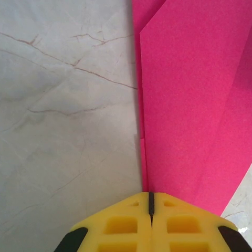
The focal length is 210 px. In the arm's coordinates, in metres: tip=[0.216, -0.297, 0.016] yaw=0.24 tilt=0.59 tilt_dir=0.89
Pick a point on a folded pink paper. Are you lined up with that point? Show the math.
Folded pink paper: at (206, 104)
Spot straight below the gripper: (149, 202)
Offset right in the picture: about 0.028 m
Offset up in the picture: about 0.045 m
Picture right, in the arm's axes = (cos(yaw), sin(yaw)) = (cos(0.24), sin(0.24)) = (0.971, 0.238)
Picture up, in the arm's axes = (-sin(yaw), cos(yaw)) = (-0.238, 0.971)
Move = offset right * picture right + offset up * picture up = 0.028 * (0.971, 0.238) + 0.045 * (-0.238, 0.971) = (0.016, 0.050) m
New position = tip + move = (0.216, -0.297) + (0.016, 0.050) = (0.232, -0.247) m
Distance to move = sqrt(0.016^2 + 0.050^2) = 0.052 m
Lined up (within 0.02 m)? 0.052 >= 0.02, so no
